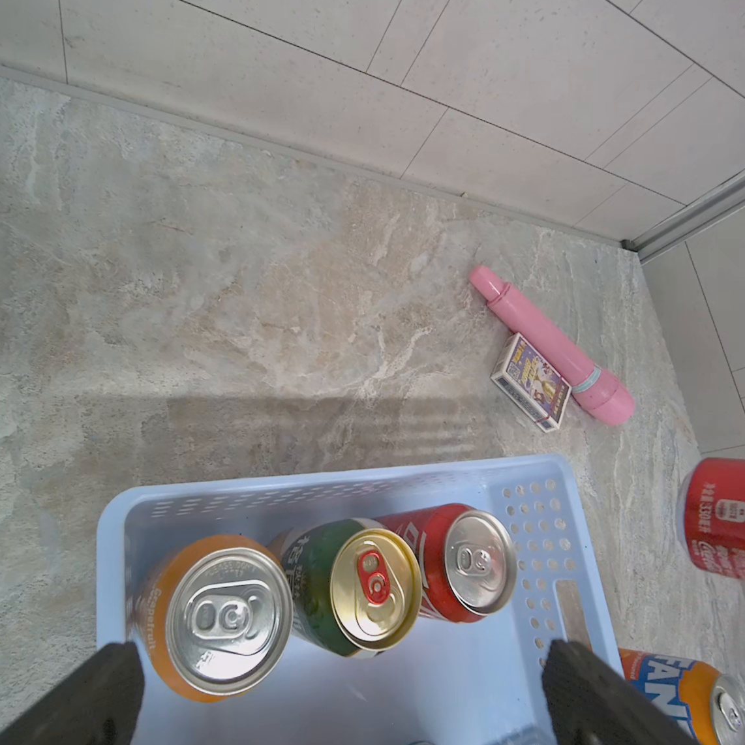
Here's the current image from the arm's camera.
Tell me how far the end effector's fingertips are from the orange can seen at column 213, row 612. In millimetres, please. 104
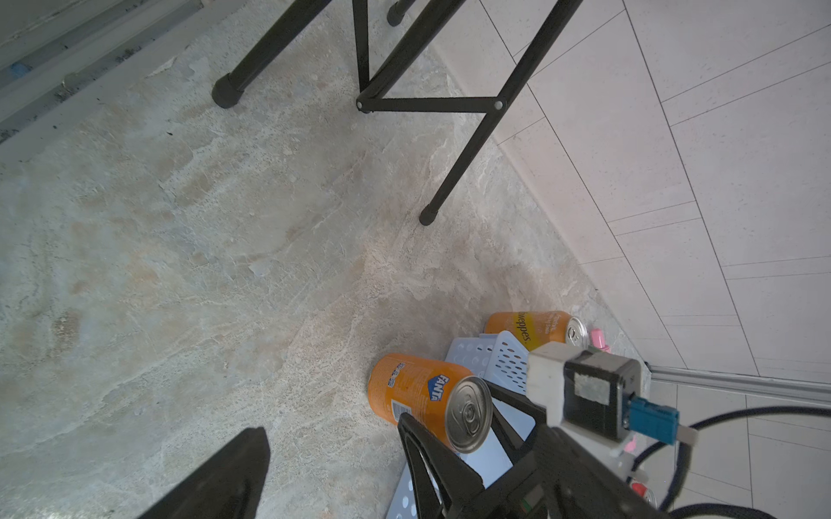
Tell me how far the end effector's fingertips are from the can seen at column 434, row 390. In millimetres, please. 134
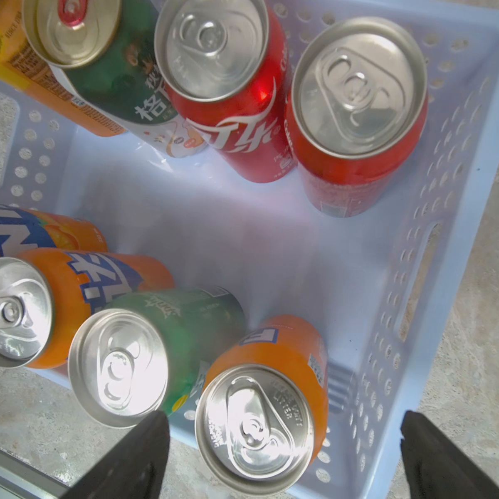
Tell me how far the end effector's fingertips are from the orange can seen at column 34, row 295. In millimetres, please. 146
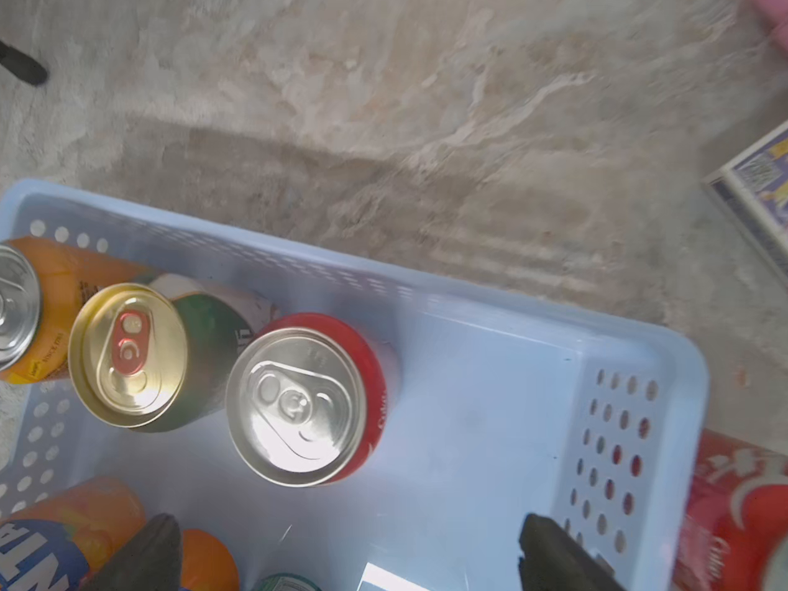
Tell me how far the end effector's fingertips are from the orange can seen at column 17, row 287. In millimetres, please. 181
